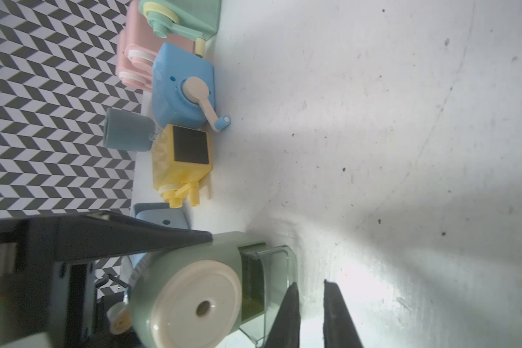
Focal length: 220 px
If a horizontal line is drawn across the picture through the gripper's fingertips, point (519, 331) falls below it.
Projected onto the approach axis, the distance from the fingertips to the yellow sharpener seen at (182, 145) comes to 153mm.
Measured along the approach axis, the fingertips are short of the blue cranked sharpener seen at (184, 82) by 186mm.
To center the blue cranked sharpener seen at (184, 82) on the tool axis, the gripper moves 125mm left and 58mm up.
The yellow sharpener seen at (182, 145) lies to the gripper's left.
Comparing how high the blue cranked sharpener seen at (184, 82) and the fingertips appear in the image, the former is higher.
